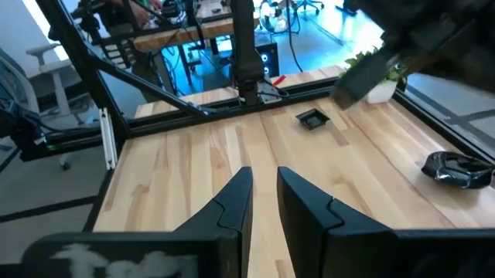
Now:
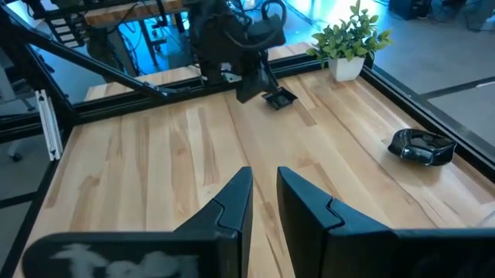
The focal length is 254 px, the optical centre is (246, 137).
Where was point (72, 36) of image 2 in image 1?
[121, 59]
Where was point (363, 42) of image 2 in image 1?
[396, 67]
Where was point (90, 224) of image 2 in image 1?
[140, 227]
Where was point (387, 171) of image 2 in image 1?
[421, 192]
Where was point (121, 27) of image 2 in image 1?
[163, 51]
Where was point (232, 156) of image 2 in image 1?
[268, 171]
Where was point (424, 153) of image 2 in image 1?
[460, 176]
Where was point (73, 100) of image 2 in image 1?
[126, 117]
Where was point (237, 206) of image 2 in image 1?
on the gripper
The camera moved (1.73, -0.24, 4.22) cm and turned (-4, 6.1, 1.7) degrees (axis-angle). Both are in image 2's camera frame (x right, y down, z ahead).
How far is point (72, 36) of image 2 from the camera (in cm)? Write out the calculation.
Same point in image 1: (121, 59)
Lens distortion: small
Without the rotation = (121, 59) rotated by (4, -6.1, -1.7) degrees = (79, 38)
Parallax in x = 79 - 72 = 7 px, too small to triangulate
Estimated depth ≈ 147.6 cm
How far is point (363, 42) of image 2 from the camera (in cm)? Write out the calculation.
Same point in image 1: (396, 67)
Lens distortion: small
Without the rotation = (396, 67) rotated by (4, -6.1, -1.7) degrees = (362, 48)
Parallax in y = 48 - 42 = 6 px, too small to triangulate
Estimated depth ≈ 54.4 cm
